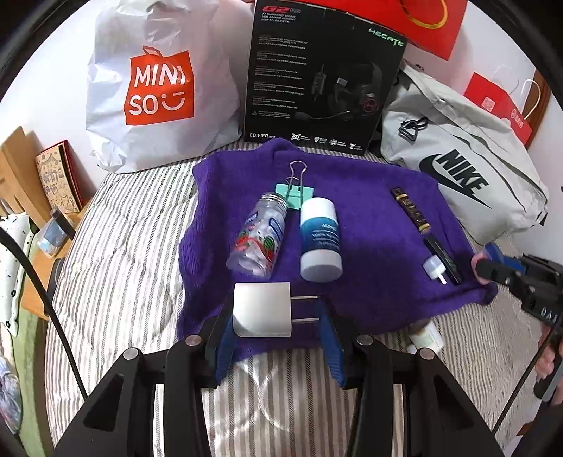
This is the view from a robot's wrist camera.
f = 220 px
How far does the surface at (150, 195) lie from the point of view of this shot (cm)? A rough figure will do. approximately 24 centimetres
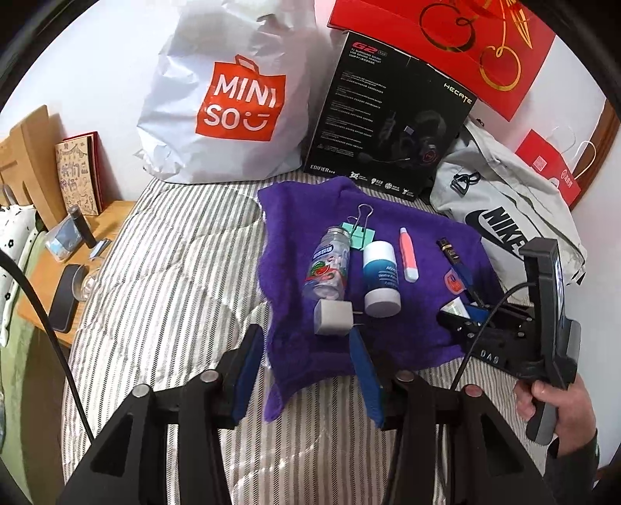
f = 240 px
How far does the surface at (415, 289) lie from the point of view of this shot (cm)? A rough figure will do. approximately 27 centimetres
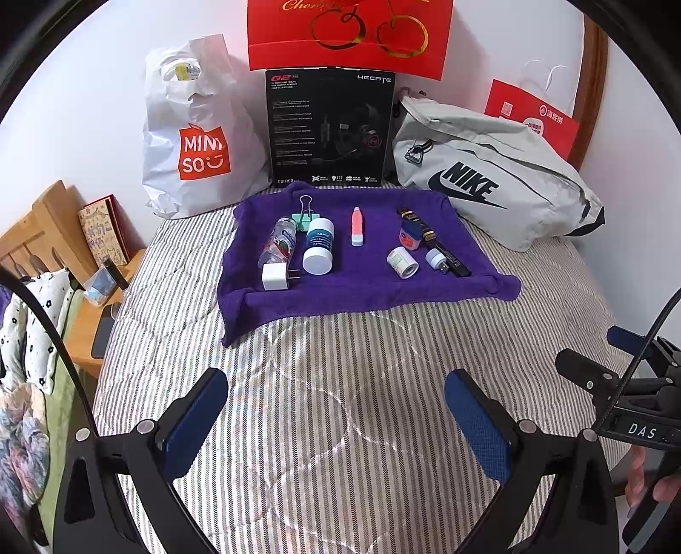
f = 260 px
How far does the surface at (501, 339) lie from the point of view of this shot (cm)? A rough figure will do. approximately 28 centimetres
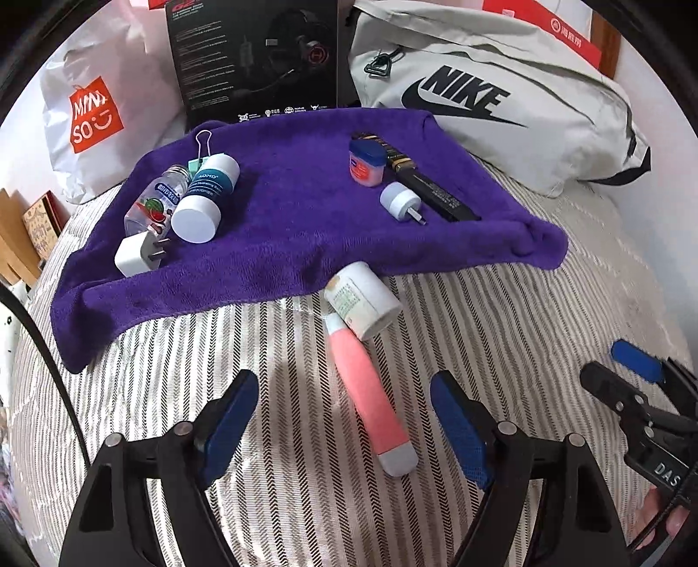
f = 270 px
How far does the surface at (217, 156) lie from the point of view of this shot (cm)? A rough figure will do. approximately 18 centimetres
